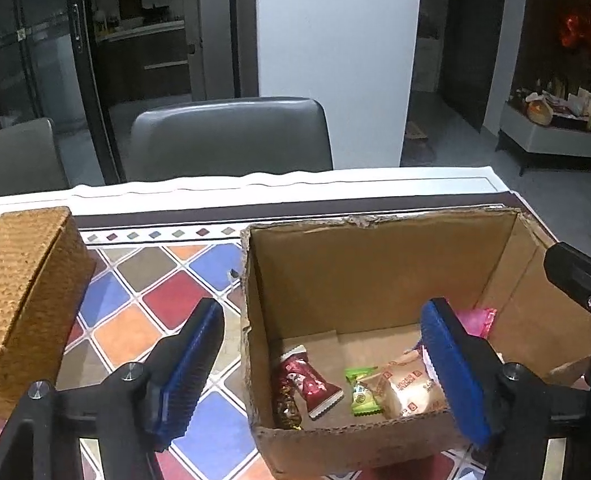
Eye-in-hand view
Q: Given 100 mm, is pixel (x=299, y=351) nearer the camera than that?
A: no
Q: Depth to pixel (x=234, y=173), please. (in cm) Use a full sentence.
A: Along the camera's viewing axis, pixel (x=234, y=173) is 60.6 cm out.
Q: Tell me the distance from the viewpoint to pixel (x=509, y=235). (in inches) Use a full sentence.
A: Pixel (x=509, y=235) appears at a camera distance of 10.5 in.
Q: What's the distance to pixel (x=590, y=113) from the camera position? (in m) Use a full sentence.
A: From the viewpoint of this photo, pixel (x=590, y=113) is 1.673 m away.
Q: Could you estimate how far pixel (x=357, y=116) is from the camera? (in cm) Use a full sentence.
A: The distance between the lens and pixel (x=357, y=116) is 129.6 cm.
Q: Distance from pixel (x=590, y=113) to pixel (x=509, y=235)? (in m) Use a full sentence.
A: The actual distance between pixel (x=509, y=235) and pixel (x=590, y=113) is close to 2.506 m.
